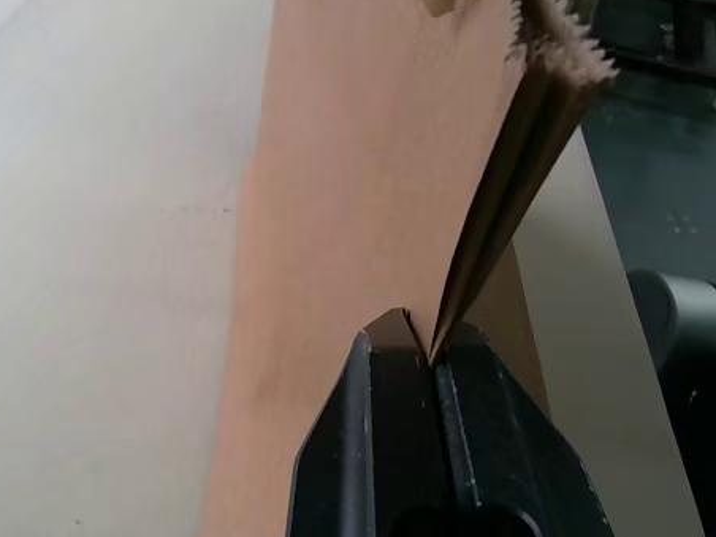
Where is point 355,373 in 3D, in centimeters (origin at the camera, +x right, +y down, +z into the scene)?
(0.0, 1.2, 7.2)

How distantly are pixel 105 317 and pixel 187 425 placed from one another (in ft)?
0.177

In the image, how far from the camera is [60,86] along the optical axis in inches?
12.14

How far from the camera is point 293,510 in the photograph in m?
0.061

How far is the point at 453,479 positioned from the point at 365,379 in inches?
0.60

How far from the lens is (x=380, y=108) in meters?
0.109

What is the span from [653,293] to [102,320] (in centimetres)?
34.5

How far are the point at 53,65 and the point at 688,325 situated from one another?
396mm

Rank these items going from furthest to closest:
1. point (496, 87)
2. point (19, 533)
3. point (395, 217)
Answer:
point (19, 533)
point (395, 217)
point (496, 87)

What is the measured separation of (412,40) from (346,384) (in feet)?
0.186

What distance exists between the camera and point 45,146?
0.277m

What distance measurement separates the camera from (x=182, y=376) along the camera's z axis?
20.3 cm

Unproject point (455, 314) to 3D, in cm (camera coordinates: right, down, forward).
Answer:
(1.2, 0.6, 7.6)

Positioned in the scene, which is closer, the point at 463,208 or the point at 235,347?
the point at 463,208

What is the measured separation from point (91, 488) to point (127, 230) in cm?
10.7

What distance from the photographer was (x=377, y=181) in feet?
0.351

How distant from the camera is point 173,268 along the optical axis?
0.235 m

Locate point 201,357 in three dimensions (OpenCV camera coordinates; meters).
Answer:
(-0.052, 0.030, 0.208)

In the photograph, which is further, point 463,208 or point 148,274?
point 148,274

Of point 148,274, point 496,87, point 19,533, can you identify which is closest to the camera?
point 496,87

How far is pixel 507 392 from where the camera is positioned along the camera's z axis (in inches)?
2.73

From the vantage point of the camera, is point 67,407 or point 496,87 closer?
point 496,87

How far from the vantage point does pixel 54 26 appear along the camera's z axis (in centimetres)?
34.5
